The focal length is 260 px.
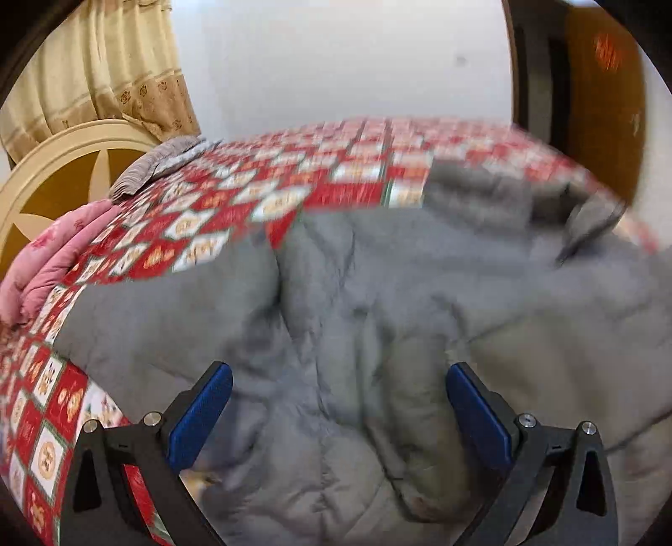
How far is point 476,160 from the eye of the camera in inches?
15.01

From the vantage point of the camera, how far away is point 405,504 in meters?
0.082

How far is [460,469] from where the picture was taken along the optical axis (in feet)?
0.268

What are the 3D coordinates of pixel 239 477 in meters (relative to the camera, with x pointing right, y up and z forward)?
(-0.049, -0.093, 0.094)

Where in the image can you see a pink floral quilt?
(50, 261)

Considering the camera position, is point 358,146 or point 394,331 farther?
point 358,146

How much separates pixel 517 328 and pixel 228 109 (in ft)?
7.520

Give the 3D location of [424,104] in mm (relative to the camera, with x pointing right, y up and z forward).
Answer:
(632, 1360, 1453)

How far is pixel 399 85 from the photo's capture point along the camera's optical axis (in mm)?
1381

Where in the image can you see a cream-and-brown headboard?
(55, 176)

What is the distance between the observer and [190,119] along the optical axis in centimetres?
116.5

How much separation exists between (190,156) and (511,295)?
124.3 cm

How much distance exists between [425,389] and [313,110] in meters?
2.034

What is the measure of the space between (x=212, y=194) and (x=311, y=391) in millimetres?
446

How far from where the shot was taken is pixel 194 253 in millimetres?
270

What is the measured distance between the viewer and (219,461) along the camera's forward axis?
0.098m

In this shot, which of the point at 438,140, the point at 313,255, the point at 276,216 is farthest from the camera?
the point at 438,140

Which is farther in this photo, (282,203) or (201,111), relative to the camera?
(201,111)

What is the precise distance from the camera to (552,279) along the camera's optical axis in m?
0.146
